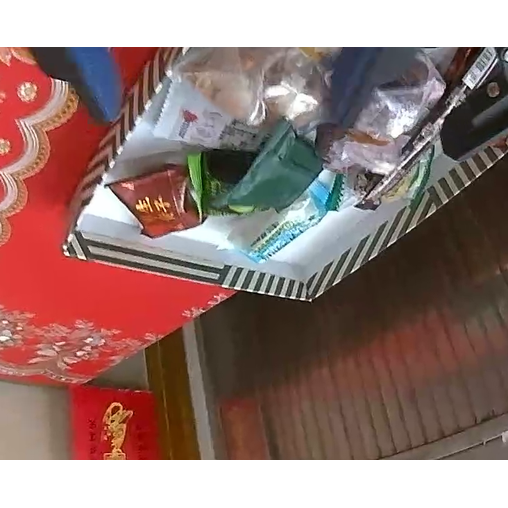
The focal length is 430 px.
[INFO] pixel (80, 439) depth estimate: 23.0 in.
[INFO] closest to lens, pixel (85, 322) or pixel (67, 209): Pixel (67, 209).
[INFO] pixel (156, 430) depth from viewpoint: 27.9 in.
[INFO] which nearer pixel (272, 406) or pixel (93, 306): Pixel (93, 306).
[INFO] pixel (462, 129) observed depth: 5.3 in.
